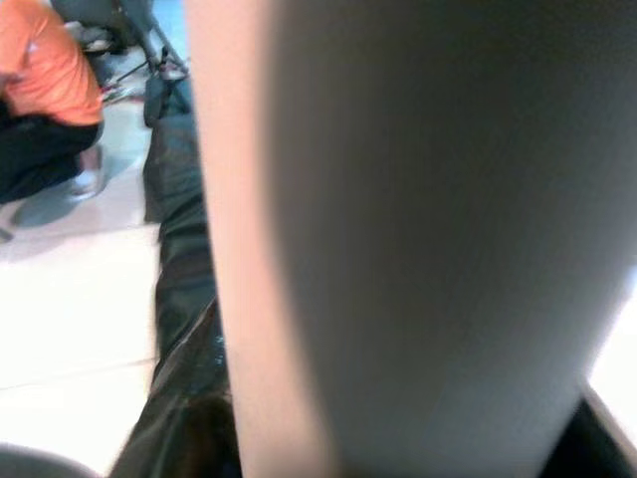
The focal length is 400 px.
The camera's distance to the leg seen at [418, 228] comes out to 4.5 centimetres.
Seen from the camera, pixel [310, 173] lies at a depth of 4.5 centimetres.
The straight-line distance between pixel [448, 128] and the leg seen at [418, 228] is 1.1 centimetres.
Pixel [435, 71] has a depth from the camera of 3.9 centimetres.
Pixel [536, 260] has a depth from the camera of 4.8 centimetres.
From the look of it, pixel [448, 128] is 4.1 centimetres from the camera.
